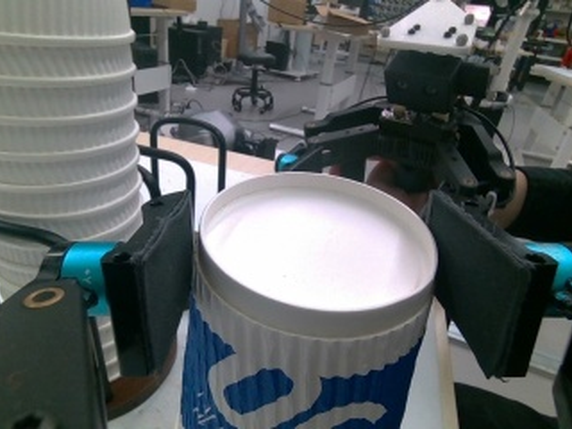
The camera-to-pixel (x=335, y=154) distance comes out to 0.25 metres.
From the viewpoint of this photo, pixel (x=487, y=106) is 2.50 metres away.
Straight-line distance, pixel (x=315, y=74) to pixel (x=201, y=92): 1.50 metres.
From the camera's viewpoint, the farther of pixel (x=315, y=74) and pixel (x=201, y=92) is pixel (x=315, y=74).
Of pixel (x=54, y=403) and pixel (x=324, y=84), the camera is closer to pixel (x=54, y=403).
